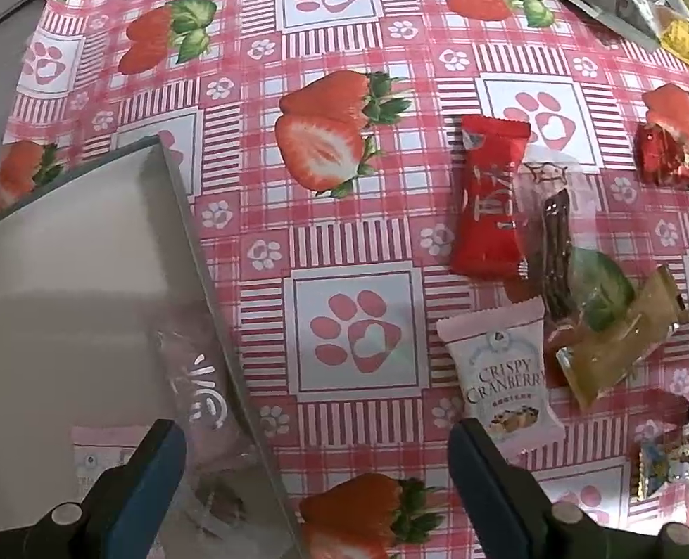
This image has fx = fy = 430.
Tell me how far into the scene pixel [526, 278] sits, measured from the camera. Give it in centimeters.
Approximately 22.1 cm
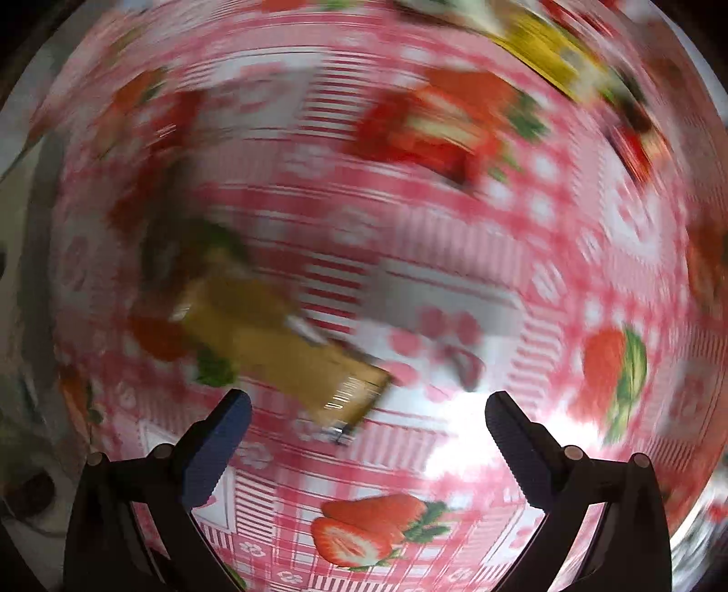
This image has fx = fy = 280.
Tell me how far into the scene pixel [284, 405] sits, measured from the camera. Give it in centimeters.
Approximately 14.5 cm
